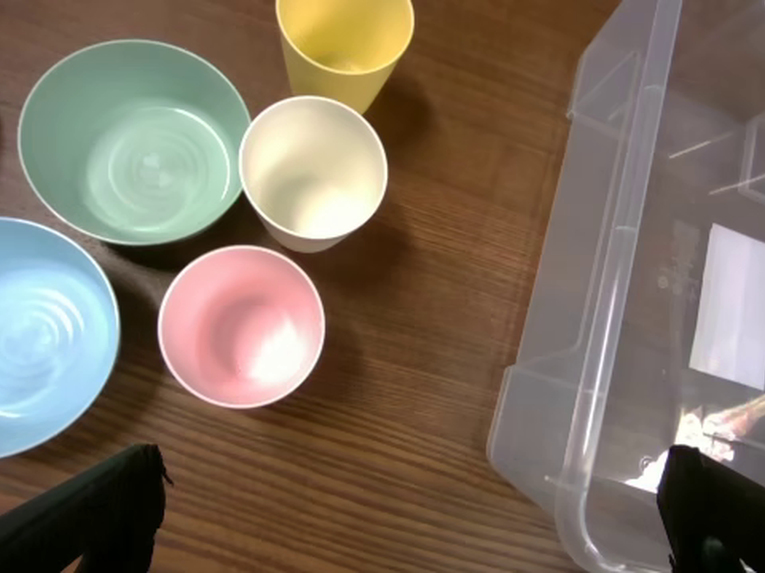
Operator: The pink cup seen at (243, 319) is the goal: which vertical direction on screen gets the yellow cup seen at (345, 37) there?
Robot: Down
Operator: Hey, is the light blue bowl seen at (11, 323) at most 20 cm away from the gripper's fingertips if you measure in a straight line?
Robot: No
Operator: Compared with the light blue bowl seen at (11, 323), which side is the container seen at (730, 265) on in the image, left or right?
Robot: Right
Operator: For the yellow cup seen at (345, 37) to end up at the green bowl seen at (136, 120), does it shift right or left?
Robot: Left
